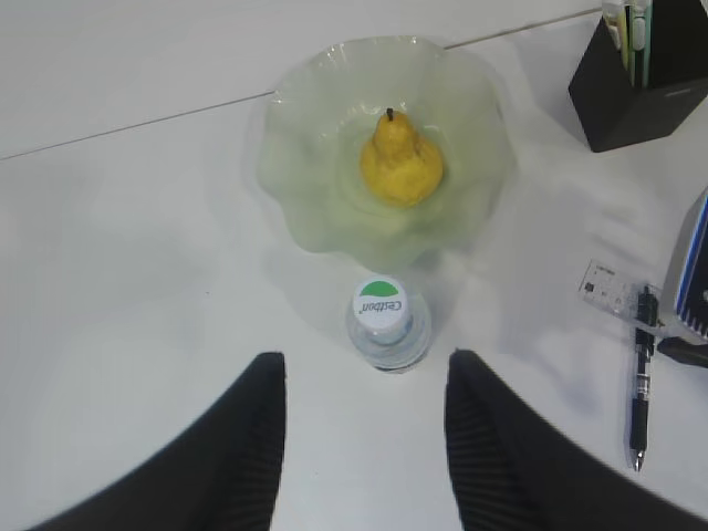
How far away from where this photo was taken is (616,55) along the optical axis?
421 millimetres

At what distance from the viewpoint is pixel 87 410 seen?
0.487 metres

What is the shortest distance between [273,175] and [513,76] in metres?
0.254

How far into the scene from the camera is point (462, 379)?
103 mm

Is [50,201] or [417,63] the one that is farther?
[50,201]

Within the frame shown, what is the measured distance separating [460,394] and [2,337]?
1.783 ft

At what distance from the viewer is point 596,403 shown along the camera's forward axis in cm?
44.1

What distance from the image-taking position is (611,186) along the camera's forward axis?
1.612ft

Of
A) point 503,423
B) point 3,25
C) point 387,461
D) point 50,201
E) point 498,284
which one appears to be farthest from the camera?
point 3,25

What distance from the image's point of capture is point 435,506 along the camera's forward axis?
43.3cm

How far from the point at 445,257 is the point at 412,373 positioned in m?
0.107

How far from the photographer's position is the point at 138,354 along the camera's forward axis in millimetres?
495

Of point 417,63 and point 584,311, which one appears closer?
point 584,311

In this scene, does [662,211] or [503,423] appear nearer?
[503,423]

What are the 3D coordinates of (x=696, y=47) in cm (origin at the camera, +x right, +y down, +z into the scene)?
(26.8, -15.7, 43.0)

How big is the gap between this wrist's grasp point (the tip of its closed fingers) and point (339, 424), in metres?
0.358

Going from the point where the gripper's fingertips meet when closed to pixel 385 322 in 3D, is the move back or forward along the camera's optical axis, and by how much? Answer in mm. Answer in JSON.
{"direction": "forward", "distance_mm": 181}

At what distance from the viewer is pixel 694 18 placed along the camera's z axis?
425mm

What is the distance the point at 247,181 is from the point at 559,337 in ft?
1.045

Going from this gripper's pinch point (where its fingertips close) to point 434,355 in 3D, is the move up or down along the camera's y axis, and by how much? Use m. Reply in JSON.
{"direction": "down", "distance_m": 0.061}

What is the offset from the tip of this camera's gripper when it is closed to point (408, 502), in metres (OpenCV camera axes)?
(0.041, 0.171, 0.315)

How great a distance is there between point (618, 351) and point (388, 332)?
0.250m

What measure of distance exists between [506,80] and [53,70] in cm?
47.9

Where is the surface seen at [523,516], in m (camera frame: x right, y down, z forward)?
(0.022, 0.035, 0.071)

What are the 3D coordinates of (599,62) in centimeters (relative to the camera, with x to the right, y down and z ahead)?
(20.0, -15.2, 45.0)

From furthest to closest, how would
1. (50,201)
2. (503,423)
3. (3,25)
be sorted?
1. (3,25)
2. (50,201)
3. (503,423)

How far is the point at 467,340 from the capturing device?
0.466 meters
